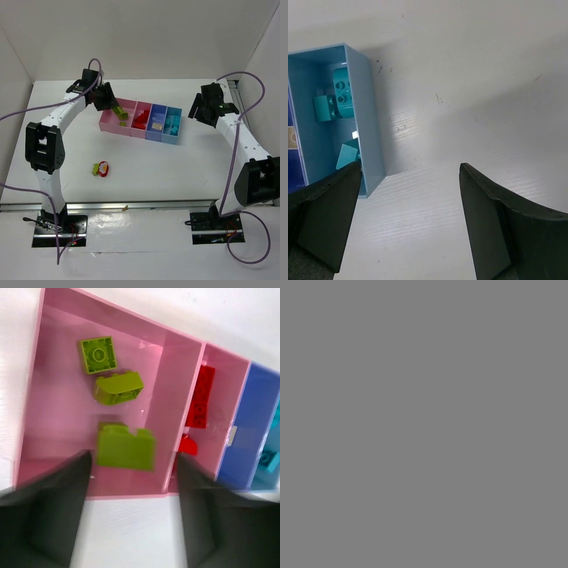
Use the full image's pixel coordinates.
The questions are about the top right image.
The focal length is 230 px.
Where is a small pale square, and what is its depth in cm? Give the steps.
Position in the image: (290, 136)
Edges: (288, 125), (292, 149)
Size in pixels = √((292 - 288)² + (149 - 125)²) = 24 px
Actual size ≈ 3.2 cm
Distance = focal length × actual size / size in pixels = 230 × 3.2 / 24 = 30.7 cm
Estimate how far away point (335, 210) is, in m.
0.108
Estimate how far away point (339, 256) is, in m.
0.113
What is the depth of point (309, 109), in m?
0.279
